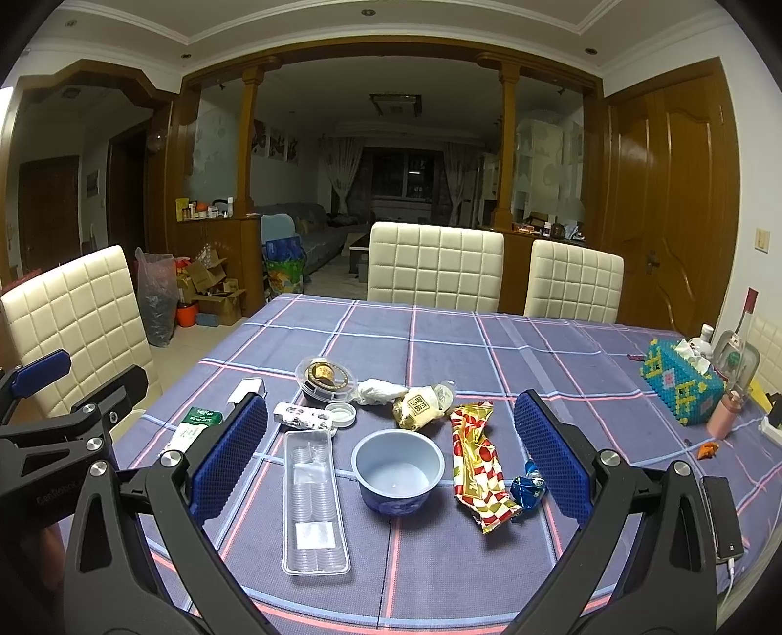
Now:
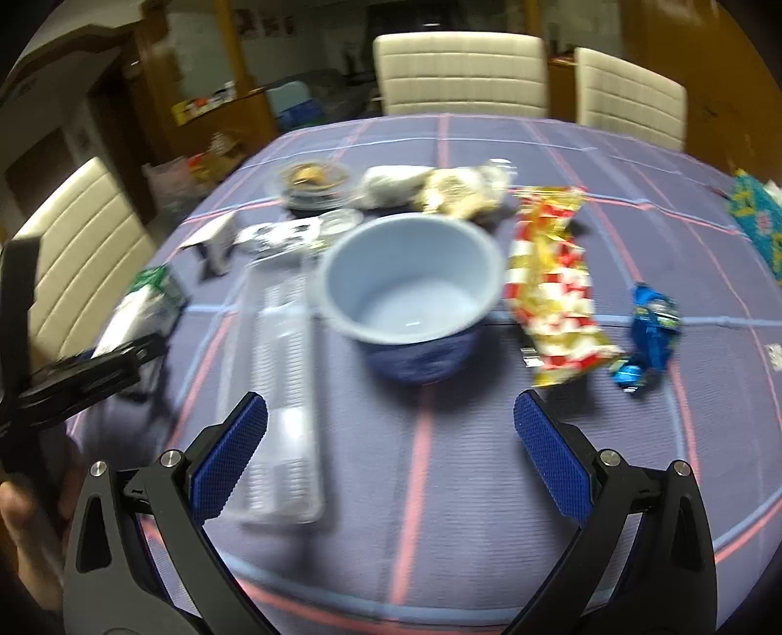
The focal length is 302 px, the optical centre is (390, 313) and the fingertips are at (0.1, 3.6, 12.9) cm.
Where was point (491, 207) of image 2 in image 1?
[441, 415]
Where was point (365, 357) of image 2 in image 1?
[367, 500]
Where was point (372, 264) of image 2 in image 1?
[374, 453]
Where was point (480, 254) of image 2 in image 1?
[435, 455]
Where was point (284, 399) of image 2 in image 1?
[316, 517]
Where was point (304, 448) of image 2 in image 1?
[331, 542]
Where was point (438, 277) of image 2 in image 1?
[409, 463]
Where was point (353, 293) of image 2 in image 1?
[364, 466]
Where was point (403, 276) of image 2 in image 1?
[389, 460]
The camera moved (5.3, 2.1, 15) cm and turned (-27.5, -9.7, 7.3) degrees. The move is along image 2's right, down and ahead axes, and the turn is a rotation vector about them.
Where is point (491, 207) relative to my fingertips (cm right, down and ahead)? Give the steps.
Same point in image 1: (441, 415)
Lens distortion: too large to triangulate
Depth ≈ 22.2 cm
Right of the camera ≈ 8.1 cm
Down from the camera ≈ -8.5 cm
Offset = (right, down, depth) - fingertips = (8.1, -8.5, 22.2) - (0.1, 3.6, 12.9) = (8.0, -12.1, 9.3) cm
Between the fingers? no
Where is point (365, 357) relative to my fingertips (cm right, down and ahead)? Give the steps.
Same point in image 1: (367, 500)
Lens distortion: noticeable, but triangulation still works here
With the camera's turn undone = (367, 500) rotated by (27.5, 9.7, -7.3) degrees = (431, 334)
Shift in x = 431 - 365 = 66 px
Pixels from centre = 431 - 390 = 41 px
Depth = (focal length * move right - pixels from centre * move ahead) / shift = (302 * 5.3 - 41 * 15) / 66 = (1600.6 - 615) / 66 = 985.6 / 66 = 14.9 cm
Right of the camera = (x - centre x) * depth / focal length = (365 - 390) * 14.9 / 302 = -1.2 cm
Down from the camera = (y - centre y) * depth / focal length = (357 - 313) * 14.9 / 302 = 2.2 cm
Offset = (right, down, depth) - fingertips = (-1.2, 2.2, 14.9) - (0.1, 3.6, 12.9) = (-1.3, -1.4, 2.0) cm
Between the fingers? no
